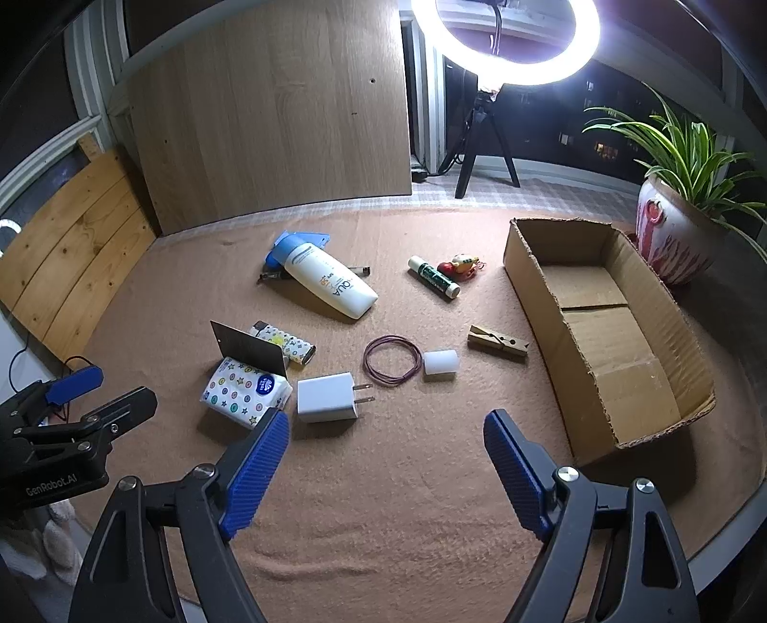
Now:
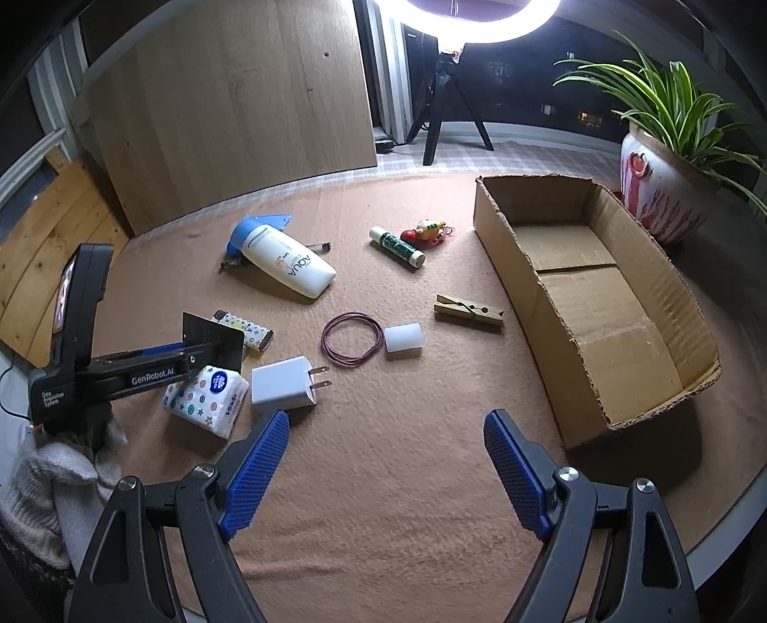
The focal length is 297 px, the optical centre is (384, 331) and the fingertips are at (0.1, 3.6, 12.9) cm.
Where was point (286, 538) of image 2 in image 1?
[322, 541]
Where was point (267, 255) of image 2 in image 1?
[311, 273]
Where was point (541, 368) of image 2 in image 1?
[559, 395]
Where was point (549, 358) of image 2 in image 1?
[566, 387]
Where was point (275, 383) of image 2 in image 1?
[321, 395]
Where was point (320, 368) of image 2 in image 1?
[363, 385]
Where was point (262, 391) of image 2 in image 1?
[308, 402]
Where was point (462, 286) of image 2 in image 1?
[492, 318]
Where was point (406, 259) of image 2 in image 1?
[443, 290]
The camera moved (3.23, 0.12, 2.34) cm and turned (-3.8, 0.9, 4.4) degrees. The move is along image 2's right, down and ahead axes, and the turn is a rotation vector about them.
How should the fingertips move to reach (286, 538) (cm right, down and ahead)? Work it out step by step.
Match in image 1: (322, 541)
Lens distortion: too large to triangulate
Depth ≈ 16.6 cm
Right of the camera ≈ -7.0 cm
Down from the camera ≈ 14.9 cm
Offset = (right, down, depth) - fingertips = (-7.0, 14.9, 16.6) - (0.1, 3.6, 12.9) = (-7.1, 11.3, 3.7) cm
Between the fingers? no
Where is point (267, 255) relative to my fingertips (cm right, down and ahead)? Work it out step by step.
Match in image 1: (311, 273)
Lens distortion: too large to triangulate
Depth ≈ 28.4 cm
Right of the camera ≈ -12.1 cm
Down from the camera ≈ -7.9 cm
Offset = (right, down, depth) - fingertips = (-12.1, -7.9, 28.4) - (0.1, 3.6, 12.9) = (-12.2, -11.5, 15.5) cm
Between the fingers? no
